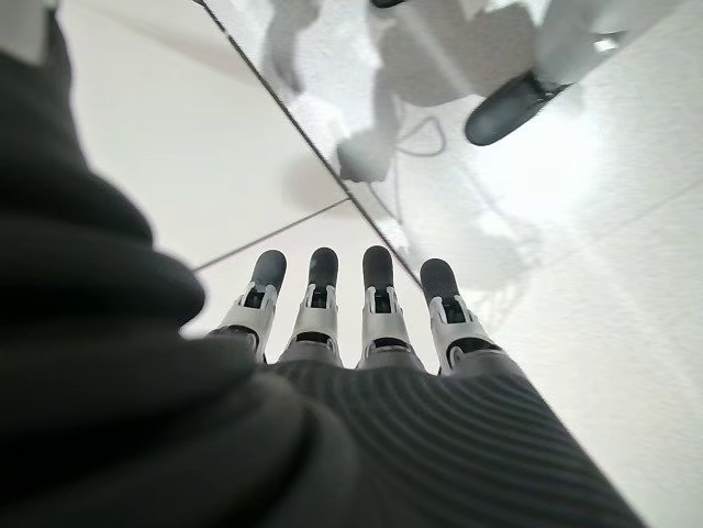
Q1. What's the as-the-crow-flies distance from the floor at (571, 275) to point (323, 37)? Measure in m.
A1. 0.572 m

